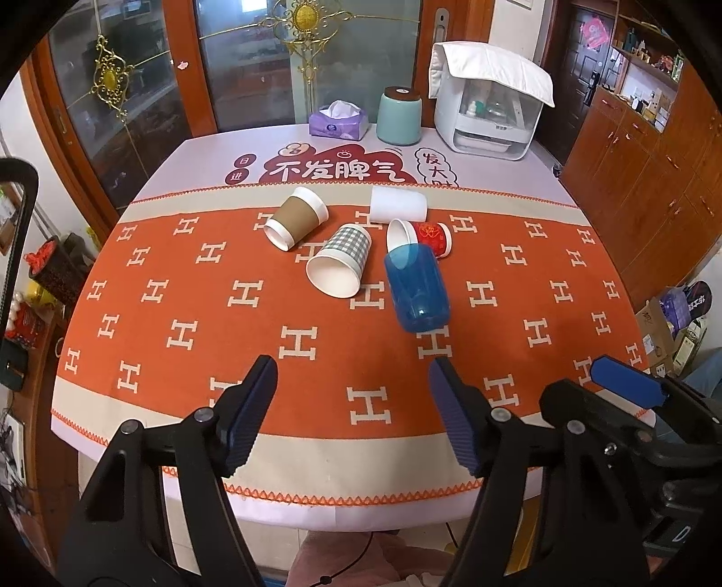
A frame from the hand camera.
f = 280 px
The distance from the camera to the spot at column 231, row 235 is four hundred fifty-two millimetres.
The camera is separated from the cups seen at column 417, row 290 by three hundred forty millimetres.
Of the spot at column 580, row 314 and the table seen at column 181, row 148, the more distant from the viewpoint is the table seen at column 181, row 148.
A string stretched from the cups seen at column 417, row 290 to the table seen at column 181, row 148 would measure eight hundred thirty-two millimetres.
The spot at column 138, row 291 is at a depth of three hundred eighty-one millimetres.
